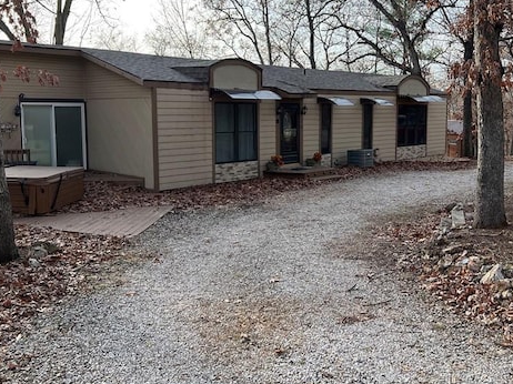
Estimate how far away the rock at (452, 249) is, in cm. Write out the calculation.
Opposite edges: (441, 251), (464, 248)
True size ≈ 25.9 cm
Size in the image = sqrt((464 - 441)^2 + (251 - 248)^2) = 23 px
Focal length ≈ 530 px
Distance = focal length * true size / size in the image = 530 * 25.9 / 23 = 596.8 cm
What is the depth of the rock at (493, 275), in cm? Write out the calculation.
Opposite edges: (480, 279), (504, 279)
True size ≈ 22.1 cm
Size in the image = 504 - 480 = 24 px
Distance = focal length * true size / size in the image = 530 * 22.1 / 24 = 488.0 cm
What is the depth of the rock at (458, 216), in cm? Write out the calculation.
Opposite edges: (457, 205), (459, 228)
True size ≈ 33.7 cm
Size in the image = sqrt((459 - 457)^2 + (228 - 205)^2) = 23 px
Distance = focal length * true size / size in the image = 530 * 33.7 / 23 = 776.6 cm
